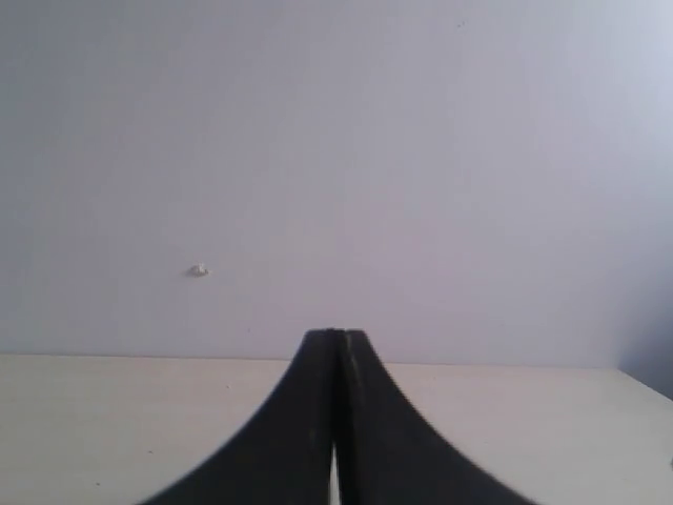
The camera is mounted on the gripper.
Q: Checking: how far is pixel [130, 424] from my camera right now, in centimeters? Leave out the unit.
A: 54.8
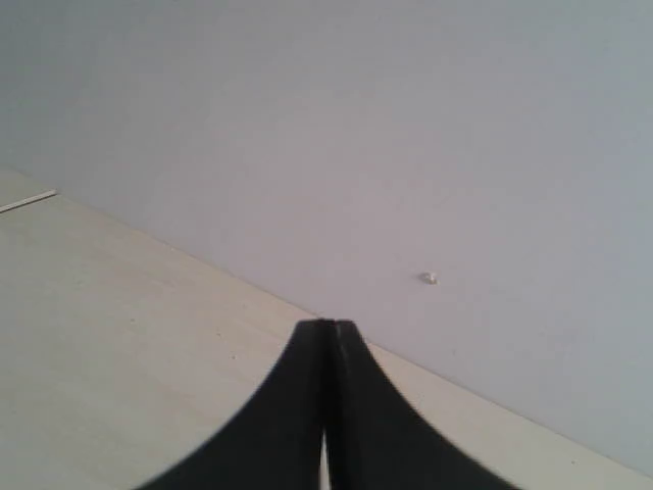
Q: Checking: how far is pixel [574, 221] from my camera right now, in centimeters? Leave out the unit.
A: 63.6
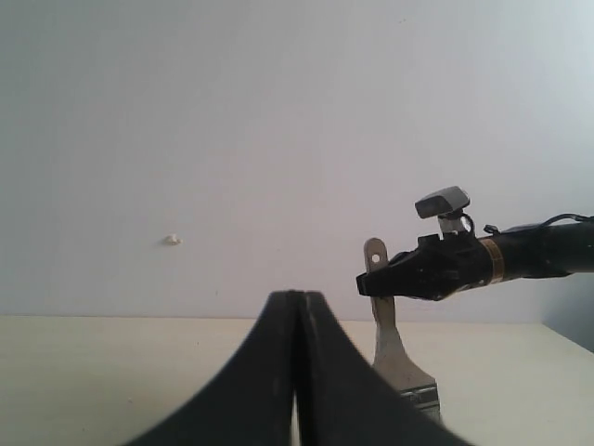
Q: Checking: how far is pixel [95, 414] from my camera right now, in centimeters? Leave out the unit.
A: 47.8
